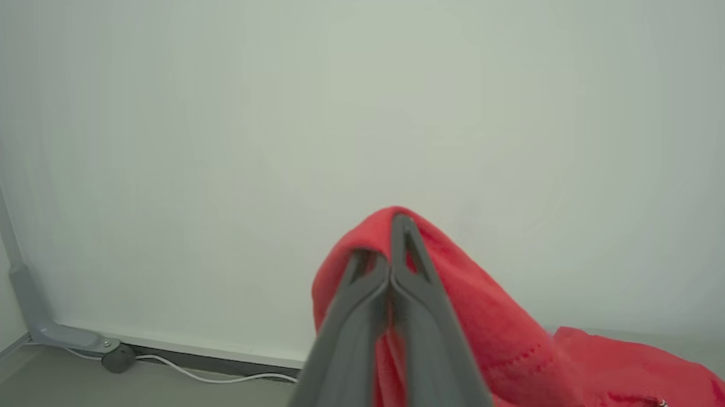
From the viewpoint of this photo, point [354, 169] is 22.1 in away.
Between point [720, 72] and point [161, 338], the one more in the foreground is point [720, 72].
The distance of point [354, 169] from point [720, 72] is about 18.9 in.
